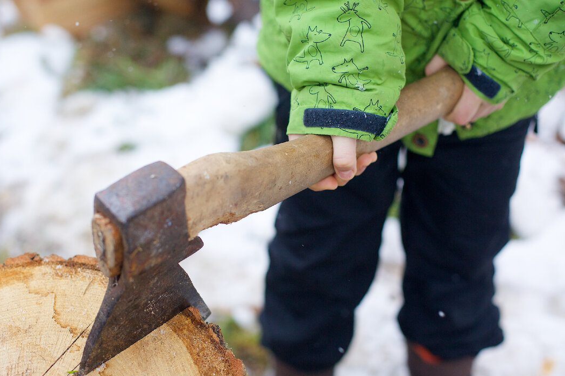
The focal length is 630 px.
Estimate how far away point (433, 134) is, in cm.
69.1
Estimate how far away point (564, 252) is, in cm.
104.8
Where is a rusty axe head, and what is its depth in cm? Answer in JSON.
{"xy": [140, 261], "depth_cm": 46.7}
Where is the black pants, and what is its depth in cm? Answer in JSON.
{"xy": [430, 245], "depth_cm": 78.2}
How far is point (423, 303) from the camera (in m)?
0.82
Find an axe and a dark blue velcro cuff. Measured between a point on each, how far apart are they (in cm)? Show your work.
Axe: pixel (206, 202), depth ≈ 48.6 cm
Dark blue velcro cuff: pixel (345, 120), depth ≈ 55.3 cm
Offset across the image ≈ 13.9 cm
Depth offset = 55.3 - 48.6 = 6.7 cm
Distance = √(offset across the image² + depth offset²) = √(13.9² + 6.7²) = 15.4 cm
